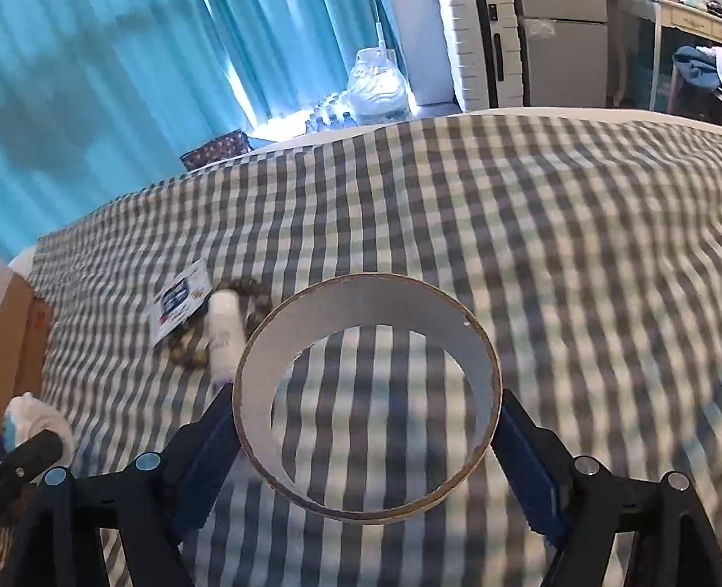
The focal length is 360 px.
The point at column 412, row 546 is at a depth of 12.8 cm.
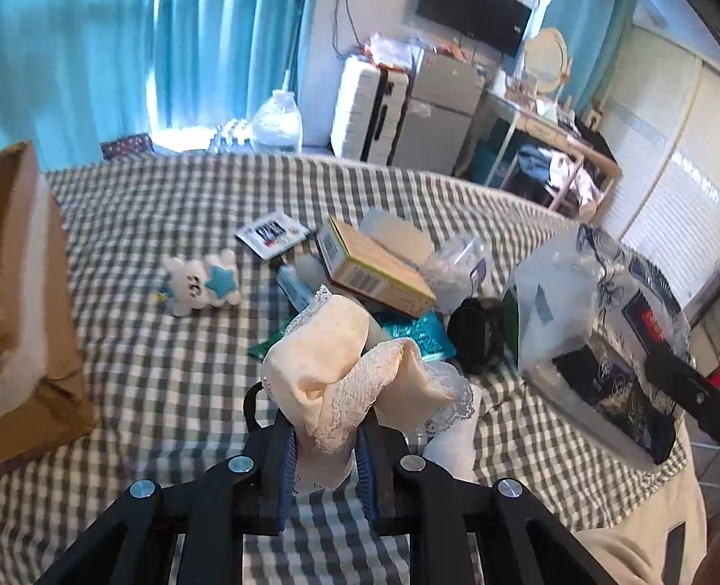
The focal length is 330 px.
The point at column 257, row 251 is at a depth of 32.2 cm.
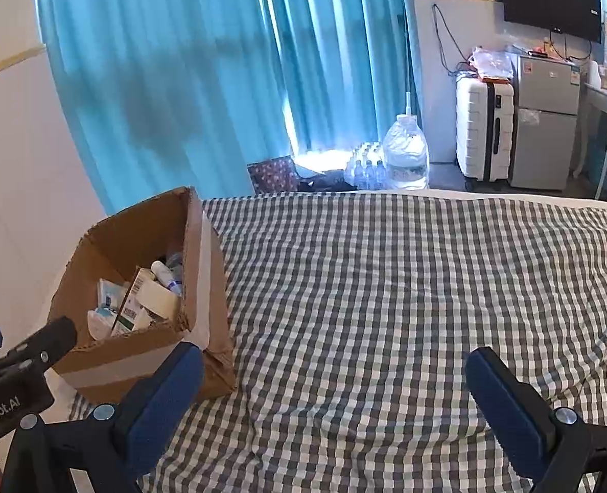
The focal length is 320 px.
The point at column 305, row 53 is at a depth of 183.0 cm.
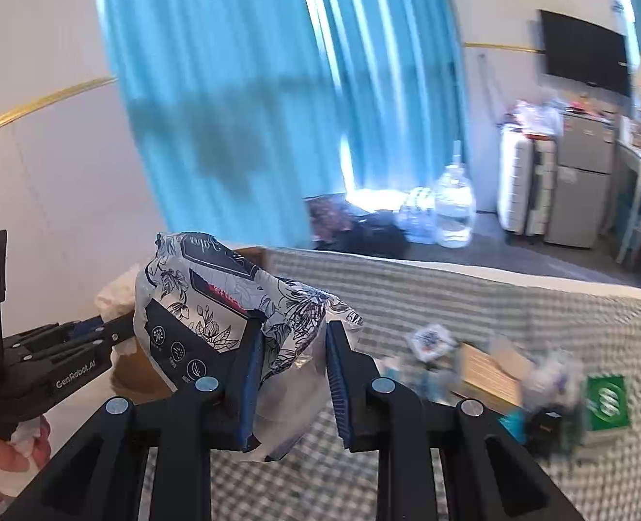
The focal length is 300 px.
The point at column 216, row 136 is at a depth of 99.0 cm.
